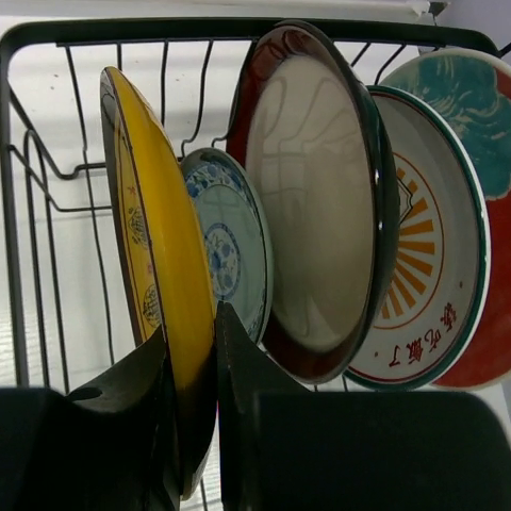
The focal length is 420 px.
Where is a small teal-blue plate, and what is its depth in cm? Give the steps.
Position in the image: (233, 251)
Endpoints: (212, 148), (260, 336)
Size in pixels = sqrt((260 - 212)^2 + (336 - 148)^2) = 194 px
Actual size ≈ 12.5 cm
Distance = focal length * actual size / size in pixels = 420 * 12.5 / 194 = 27.1 cm
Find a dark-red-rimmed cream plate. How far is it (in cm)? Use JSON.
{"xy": [314, 202], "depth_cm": 22.8}
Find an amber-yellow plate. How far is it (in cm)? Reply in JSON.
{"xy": [155, 245], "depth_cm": 9.9}
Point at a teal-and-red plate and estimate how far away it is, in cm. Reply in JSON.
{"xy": [504, 193], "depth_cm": 23.2}
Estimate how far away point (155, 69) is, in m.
0.387
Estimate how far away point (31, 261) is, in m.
0.330
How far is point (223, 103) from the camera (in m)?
0.398
